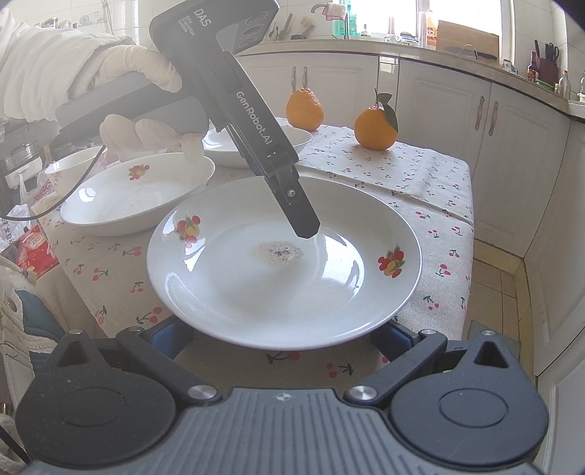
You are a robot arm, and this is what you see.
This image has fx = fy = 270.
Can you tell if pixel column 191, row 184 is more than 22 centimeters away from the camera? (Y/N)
Y
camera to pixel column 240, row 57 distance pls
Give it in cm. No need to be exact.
about 117 centimeters
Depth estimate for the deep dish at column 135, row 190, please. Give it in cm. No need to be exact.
about 30 centimeters
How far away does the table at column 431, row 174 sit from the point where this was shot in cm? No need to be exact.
about 37 centimeters
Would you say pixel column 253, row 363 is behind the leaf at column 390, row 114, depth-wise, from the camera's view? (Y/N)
N
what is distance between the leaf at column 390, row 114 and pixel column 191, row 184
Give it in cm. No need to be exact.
about 34 centimeters
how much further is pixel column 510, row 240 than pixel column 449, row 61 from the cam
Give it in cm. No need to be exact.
about 21 centimeters
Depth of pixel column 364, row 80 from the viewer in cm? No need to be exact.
about 94 centimeters
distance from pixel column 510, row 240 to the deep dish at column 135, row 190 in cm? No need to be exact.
about 132 centimeters
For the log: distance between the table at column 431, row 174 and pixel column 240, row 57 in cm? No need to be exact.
about 129 centimeters
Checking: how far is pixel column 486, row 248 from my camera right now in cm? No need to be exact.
about 99 centimeters
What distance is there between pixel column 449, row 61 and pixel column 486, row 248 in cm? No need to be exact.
about 81 centimeters
